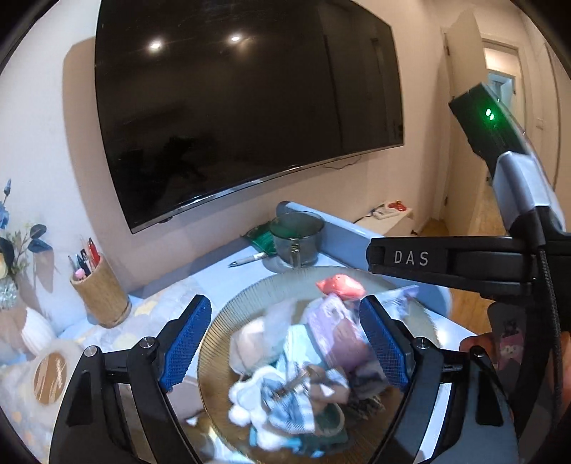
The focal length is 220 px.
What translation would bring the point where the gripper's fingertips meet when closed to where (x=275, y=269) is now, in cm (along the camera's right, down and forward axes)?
(-1.5, 2.6, 29.7)

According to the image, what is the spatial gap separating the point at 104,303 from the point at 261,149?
0.411m

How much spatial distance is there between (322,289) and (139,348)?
242mm

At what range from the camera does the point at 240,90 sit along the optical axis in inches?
12.25

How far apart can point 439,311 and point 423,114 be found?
4.671ft

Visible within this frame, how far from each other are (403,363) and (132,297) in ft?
1.630

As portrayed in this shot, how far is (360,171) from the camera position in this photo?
2.576ft

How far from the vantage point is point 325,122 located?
0.456 m

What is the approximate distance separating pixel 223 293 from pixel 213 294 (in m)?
0.018

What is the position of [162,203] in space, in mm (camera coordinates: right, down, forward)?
(-188, -54, 305)

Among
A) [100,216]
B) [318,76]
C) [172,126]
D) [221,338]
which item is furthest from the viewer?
[318,76]

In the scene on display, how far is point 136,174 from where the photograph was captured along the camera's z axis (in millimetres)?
262

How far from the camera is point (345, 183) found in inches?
29.47

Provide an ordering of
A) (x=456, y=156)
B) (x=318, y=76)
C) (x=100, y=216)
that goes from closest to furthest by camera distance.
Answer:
(x=100, y=216) → (x=318, y=76) → (x=456, y=156)

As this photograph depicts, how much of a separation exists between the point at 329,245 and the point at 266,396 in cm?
33.0

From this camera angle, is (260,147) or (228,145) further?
(260,147)

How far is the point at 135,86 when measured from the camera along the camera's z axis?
8.10 inches

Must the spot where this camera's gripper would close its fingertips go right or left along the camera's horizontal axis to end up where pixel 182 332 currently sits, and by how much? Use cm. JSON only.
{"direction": "left", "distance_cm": 4.2}

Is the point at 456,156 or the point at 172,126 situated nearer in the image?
the point at 172,126

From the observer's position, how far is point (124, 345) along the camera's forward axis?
26.6 cm

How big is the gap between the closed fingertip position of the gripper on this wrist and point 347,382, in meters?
0.116

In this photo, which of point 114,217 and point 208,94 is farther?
point 114,217

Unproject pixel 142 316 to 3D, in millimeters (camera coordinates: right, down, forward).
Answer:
(-257, 143, 325)

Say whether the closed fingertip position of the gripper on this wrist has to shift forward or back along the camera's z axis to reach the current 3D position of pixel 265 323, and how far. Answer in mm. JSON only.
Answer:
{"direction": "forward", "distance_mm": 98}

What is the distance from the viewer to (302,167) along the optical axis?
1.513 feet

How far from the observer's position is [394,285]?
26.5 cm

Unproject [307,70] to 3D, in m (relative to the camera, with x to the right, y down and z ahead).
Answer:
(0.053, -0.361, 0.372)
